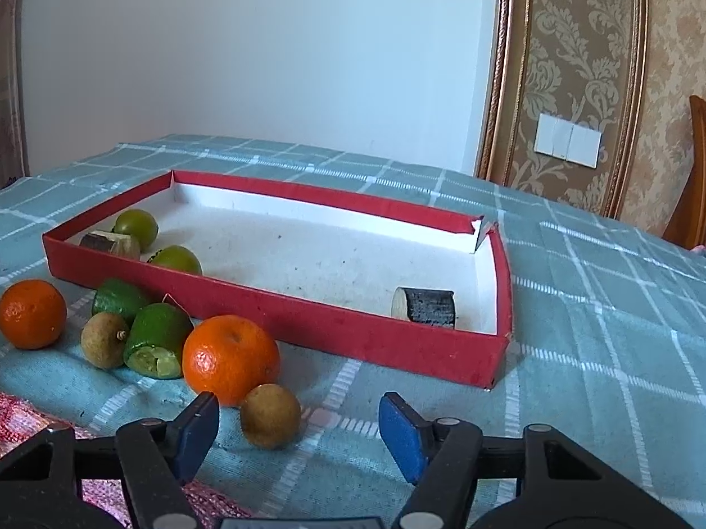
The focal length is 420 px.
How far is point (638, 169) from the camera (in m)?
0.78
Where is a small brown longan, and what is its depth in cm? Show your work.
Position in the image: (271, 415)
Edges: (270, 383), (270, 450)
Size in pixels = 450 - 383 = 67 px
Actual size ~ 2.8 cm
Distance = focal length * actual size / size in pixels = 420 * 2.8 / 67 = 17.6 cm
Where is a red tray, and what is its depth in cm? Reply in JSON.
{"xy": [303, 313], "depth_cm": 21.7}
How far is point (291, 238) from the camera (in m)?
0.36
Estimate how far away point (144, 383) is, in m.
0.20
